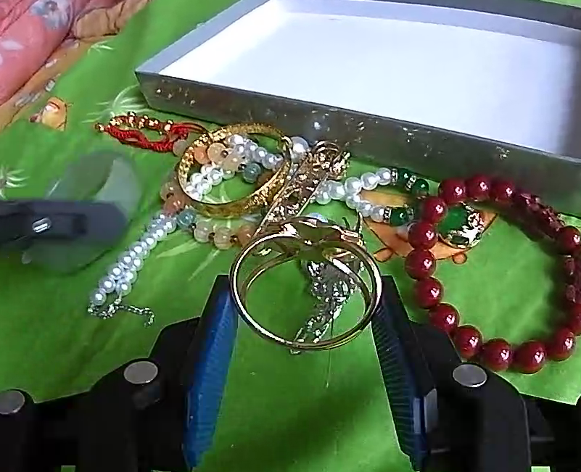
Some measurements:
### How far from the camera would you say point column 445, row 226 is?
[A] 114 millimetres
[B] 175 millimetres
B

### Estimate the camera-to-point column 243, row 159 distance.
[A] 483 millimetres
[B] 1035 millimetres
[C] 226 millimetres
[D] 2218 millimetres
C

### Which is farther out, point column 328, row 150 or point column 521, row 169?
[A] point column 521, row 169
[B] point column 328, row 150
B

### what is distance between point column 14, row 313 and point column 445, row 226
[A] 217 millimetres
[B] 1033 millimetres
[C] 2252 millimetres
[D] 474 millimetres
A

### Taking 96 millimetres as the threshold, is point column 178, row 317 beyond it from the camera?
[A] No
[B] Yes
B

